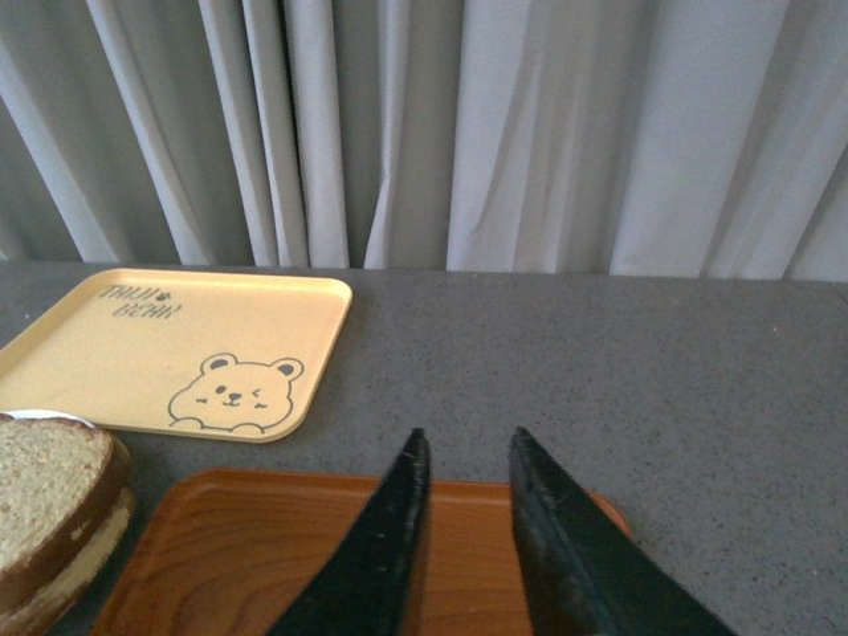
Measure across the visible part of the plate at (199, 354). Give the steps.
Real size ≈ 30.5 cm
Edges: (8, 345), (326, 362)
Size in pixels = √((326 − 8)² + (362 − 345)²) = 318 px
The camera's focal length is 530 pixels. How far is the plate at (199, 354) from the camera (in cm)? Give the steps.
Distance from the camera = focal length × real size ÷ size in pixels = 530 × 30.5 ÷ 318 = 50.8 cm
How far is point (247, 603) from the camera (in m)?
0.305
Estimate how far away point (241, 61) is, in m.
0.490
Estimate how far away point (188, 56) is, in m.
0.515
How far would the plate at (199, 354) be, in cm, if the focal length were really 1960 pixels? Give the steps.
Distance from the camera = focal length × real size ÷ size in pixels = 1960 × 30.5 ÷ 318 = 188.0 cm
